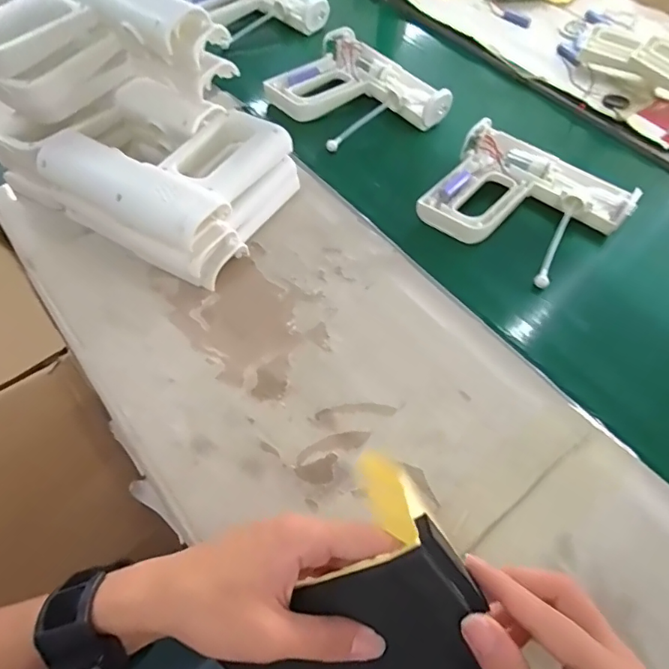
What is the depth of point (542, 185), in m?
0.575
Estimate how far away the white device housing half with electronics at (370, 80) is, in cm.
69.3
